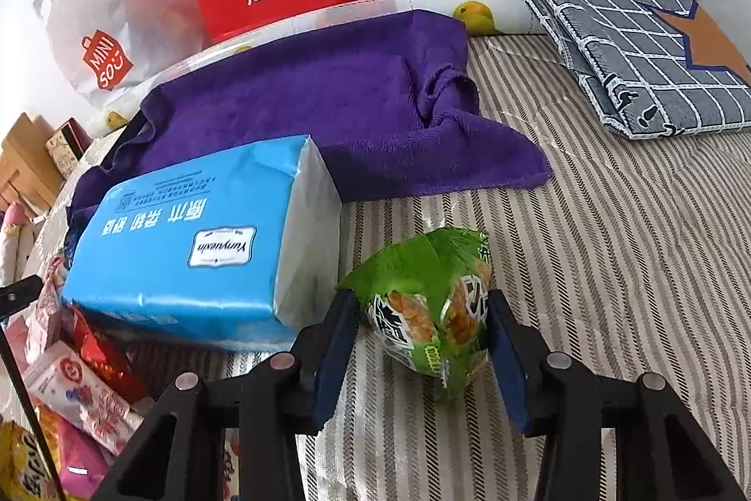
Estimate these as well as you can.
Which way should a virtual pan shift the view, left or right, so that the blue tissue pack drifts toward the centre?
left

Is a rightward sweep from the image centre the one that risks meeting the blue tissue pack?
no

